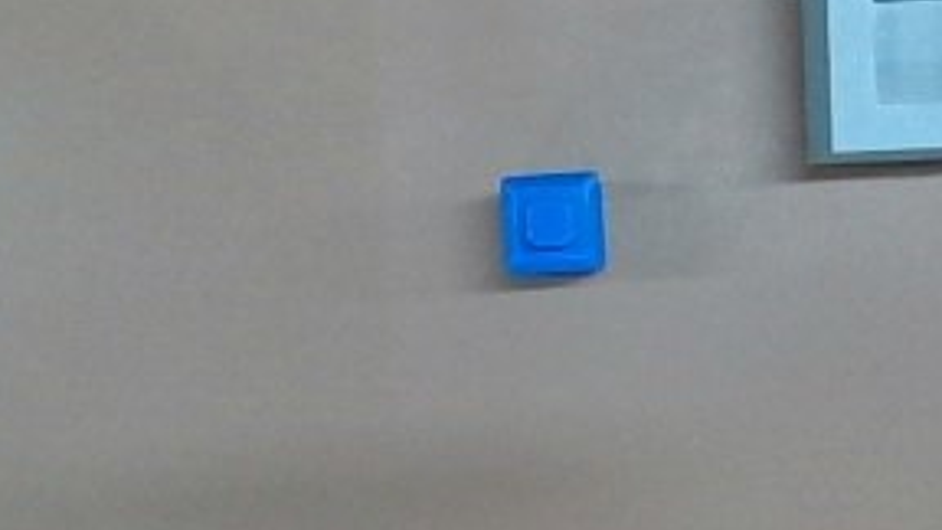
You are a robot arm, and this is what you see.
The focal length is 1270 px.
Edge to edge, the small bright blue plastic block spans 4.7 cm.
